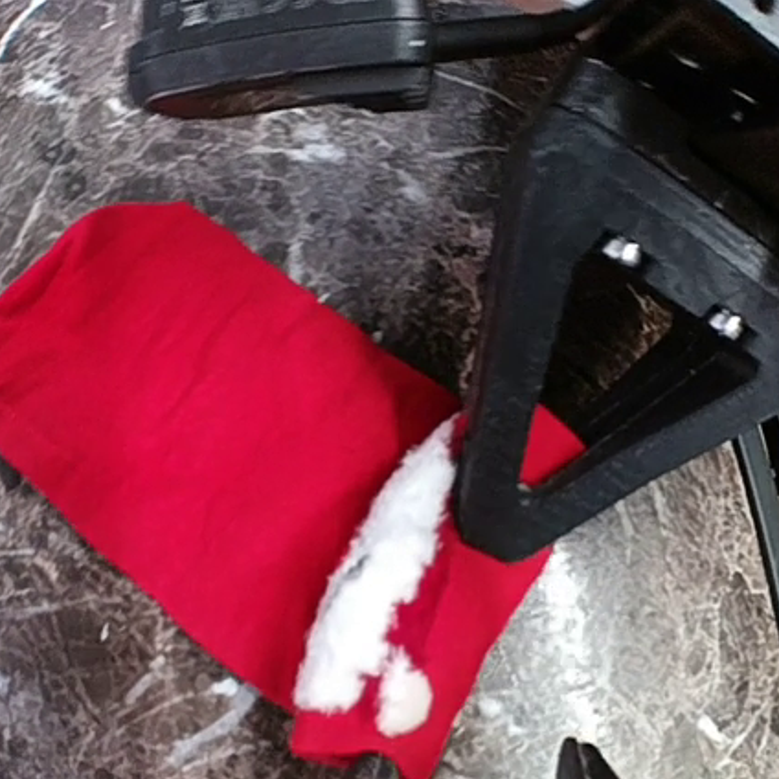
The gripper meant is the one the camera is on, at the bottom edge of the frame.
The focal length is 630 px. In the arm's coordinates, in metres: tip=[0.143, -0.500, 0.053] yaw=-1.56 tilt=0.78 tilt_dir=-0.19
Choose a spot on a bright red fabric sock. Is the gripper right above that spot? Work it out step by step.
Bright red fabric sock: at (199, 414)
Where the gripper would land: (457, 751)
Gap right in the picture ≈ -0.056 m
Gap up in the picture ≈ 0.069 m
Picture right, in the arm's axes = (cos(yaw), sin(yaw)) = (cos(-1.56), sin(-1.56)) = (0.011, -1.000)
Picture up, in the arm's axes = (-sin(yaw), cos(yaw)) = (1.000, 0.011)
Move = gap right * picture right + gap up * picture up = -0.056 * (0.011, -1.000) + 0.069 * (1.000, 0.011) = (0.068, 0.057) m
Target = tip + move = (0.143, -0.500) + (0.068, 0.057) = (0.211, -0.443) m
Distance to move = sqrt(0.068^2 + 0.057^2) = 0.089 m
Lined up (within 0.02 m)? 0.089 >= 0.02, so no
